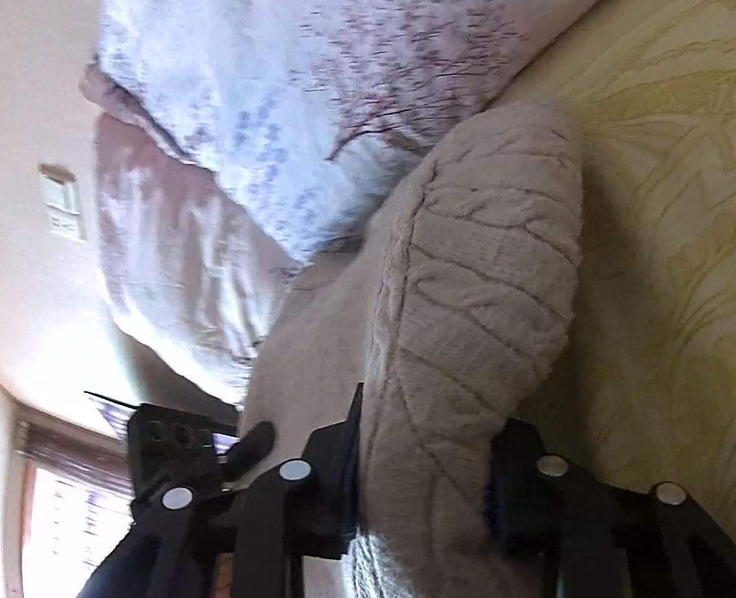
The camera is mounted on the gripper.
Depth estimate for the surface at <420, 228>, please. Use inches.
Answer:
4.1 inches
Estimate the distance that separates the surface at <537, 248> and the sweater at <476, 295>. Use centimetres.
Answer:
1.9 centimetres
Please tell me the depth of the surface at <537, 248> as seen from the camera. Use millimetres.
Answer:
88 millimetres
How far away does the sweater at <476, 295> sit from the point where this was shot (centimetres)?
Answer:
9.0 centimetres
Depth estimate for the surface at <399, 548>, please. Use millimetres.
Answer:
73 millimetres
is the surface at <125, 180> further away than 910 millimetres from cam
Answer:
no
